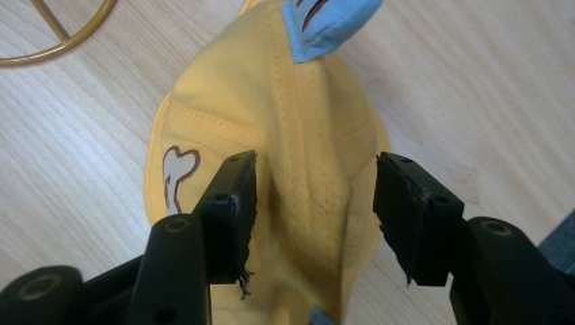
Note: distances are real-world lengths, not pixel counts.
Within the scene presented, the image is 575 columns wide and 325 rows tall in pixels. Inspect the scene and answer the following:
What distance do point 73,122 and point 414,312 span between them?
28.7 cm

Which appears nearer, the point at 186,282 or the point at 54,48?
the point at 186,282

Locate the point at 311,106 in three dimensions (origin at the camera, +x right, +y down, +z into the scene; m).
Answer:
(0.007, -0.016, 0.083)

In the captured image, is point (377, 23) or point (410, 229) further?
point (377, 23)

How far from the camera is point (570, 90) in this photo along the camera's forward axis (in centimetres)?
24.9

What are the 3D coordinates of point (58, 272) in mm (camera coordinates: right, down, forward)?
(-43, 21, 55)

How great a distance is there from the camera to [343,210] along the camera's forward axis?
8.1 cm

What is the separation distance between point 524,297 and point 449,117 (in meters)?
0.216

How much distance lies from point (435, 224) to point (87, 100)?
0.742ft

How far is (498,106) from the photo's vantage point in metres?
0.241

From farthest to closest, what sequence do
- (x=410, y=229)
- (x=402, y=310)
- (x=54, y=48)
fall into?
(x=402, y=310) > (x=54, y=48) > (x=410, y=229)

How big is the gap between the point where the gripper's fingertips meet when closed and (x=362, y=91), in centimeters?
13.5

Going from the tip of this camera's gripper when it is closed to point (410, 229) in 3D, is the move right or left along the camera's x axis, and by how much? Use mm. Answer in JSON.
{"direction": "right", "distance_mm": 24}

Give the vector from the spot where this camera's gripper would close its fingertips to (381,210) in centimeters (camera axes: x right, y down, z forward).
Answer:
(2.2, 0.9, -1.6)

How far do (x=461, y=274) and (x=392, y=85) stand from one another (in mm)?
188

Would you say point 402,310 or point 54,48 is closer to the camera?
point 54,48

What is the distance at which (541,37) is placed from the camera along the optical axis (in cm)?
24.6

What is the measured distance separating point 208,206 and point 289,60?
1.84 inches

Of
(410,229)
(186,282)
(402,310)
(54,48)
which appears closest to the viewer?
(186,282)

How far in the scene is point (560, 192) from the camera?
0.811 feet

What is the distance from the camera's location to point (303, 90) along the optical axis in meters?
0.084

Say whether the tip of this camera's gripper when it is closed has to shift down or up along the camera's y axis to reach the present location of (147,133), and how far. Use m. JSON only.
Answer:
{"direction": "up", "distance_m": 0.027}

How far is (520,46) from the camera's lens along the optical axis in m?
0.244

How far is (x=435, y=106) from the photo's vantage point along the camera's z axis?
0.234 metres

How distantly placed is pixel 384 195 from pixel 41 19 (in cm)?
25.0

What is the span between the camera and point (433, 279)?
0.250 ft

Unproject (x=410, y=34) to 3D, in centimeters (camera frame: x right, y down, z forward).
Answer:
(9.8, -10.1, 23.2)
